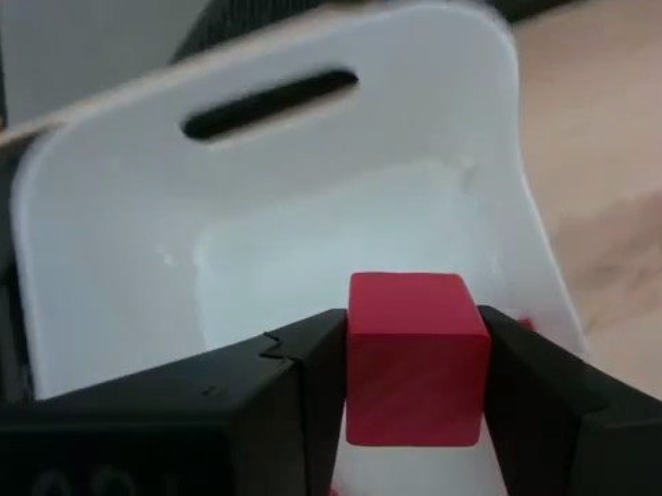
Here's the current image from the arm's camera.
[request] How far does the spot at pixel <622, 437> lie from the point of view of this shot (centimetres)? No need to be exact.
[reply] 5 cm
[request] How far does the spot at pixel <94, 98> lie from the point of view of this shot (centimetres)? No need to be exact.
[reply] 24 cm
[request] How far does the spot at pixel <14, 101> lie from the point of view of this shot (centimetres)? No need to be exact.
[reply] 25 cm
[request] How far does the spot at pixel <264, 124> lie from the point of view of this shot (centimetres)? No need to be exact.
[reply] 15 cm
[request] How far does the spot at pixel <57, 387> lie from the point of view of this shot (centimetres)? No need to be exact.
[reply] 12 cm
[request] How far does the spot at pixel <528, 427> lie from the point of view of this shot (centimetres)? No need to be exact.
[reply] 7 cm
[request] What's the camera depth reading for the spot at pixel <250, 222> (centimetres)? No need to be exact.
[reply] 20 cm
